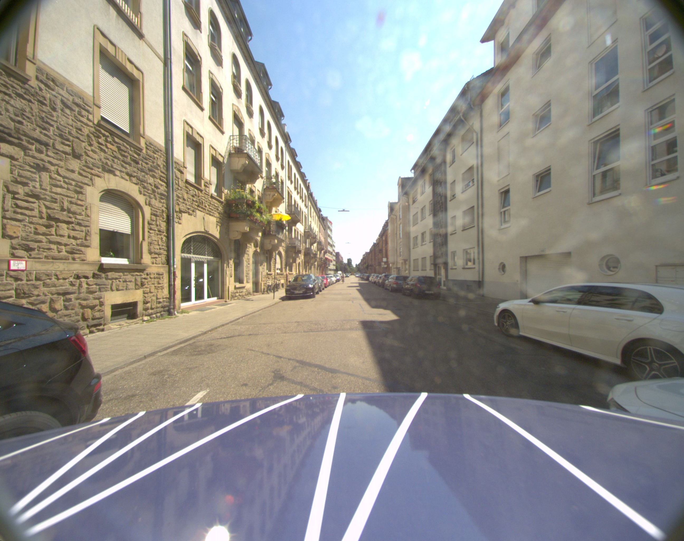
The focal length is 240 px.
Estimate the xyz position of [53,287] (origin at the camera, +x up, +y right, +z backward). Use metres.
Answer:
(-0.30, -6.27, -5.20)

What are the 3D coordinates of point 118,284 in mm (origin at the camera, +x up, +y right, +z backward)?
(-316, -6237, -6668)

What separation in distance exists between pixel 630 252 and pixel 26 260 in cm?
1522

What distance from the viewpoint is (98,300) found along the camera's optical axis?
611 cm

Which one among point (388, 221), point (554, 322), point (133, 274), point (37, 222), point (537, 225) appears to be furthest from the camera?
point (388, 221)

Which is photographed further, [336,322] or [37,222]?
[336,322]

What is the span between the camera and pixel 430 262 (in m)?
24.6

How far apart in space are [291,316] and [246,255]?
7.72 m

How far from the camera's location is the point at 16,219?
4630mm

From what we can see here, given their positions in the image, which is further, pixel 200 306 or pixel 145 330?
pixel 200 306

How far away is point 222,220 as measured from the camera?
12.4 m

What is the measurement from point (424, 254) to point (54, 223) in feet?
85.5

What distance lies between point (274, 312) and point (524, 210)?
1284 centimetres

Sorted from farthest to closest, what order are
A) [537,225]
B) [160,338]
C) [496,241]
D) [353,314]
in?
[496,241] → [537,225] → [353,314] → [160,338]

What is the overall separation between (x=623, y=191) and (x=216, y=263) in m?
16.2

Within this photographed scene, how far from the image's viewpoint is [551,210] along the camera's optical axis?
33.0ft

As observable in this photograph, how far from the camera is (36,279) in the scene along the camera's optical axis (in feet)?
16.1

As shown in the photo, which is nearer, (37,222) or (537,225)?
(37,222)

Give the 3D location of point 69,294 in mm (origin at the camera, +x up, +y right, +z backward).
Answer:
(-493, -6269, -5507)

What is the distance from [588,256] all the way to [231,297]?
15.7m

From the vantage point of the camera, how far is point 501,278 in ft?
43.9

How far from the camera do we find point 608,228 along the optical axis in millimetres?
7852

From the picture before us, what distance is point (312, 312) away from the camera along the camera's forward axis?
10.3 metres
